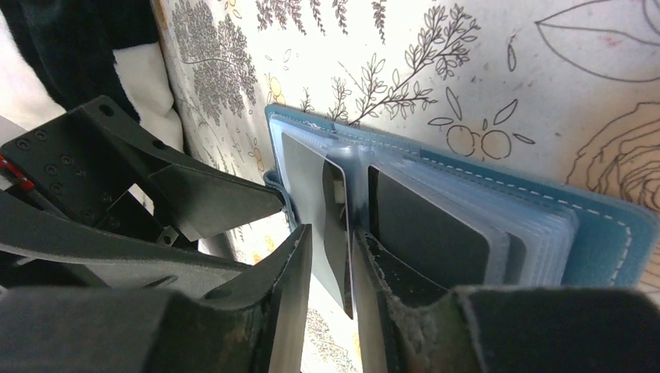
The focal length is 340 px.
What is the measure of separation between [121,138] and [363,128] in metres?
0.138

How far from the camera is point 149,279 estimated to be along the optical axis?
145 mm

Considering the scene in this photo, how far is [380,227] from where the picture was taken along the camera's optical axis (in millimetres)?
123

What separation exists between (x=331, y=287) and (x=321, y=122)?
84mm

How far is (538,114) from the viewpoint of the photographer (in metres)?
0.078

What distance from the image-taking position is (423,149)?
0.356 feet

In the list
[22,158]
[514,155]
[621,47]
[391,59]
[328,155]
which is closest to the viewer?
[621,47]

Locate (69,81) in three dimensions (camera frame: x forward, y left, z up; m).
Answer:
(0.241, 0.191, 0.079)

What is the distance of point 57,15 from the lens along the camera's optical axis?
22.5 cm

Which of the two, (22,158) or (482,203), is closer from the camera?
(482,203)

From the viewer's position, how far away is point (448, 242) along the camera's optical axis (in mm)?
92

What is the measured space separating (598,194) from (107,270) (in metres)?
0.171

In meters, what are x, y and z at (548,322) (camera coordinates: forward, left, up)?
(0.031, -0.020, -0.012)

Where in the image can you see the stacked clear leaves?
[537, 233]

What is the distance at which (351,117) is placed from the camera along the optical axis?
0.131 meters

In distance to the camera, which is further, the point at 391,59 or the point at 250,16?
the point at 250,16

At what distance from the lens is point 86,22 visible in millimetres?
236
